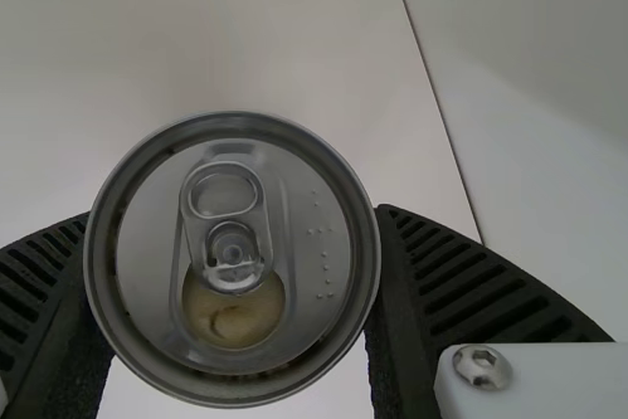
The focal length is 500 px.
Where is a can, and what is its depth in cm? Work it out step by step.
Position in the image: (233, 248)
Edges: (84, 259), (379, 259)
Apparent span = 379 - 84 = 295 px
True span ~ 5.4 cm
Distance = focal length * true span / apparent span = 500 * 5.4 / 295 = 9.2 cm
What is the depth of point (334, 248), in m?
0.092
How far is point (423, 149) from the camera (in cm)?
23.6
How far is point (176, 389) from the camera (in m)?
0.085
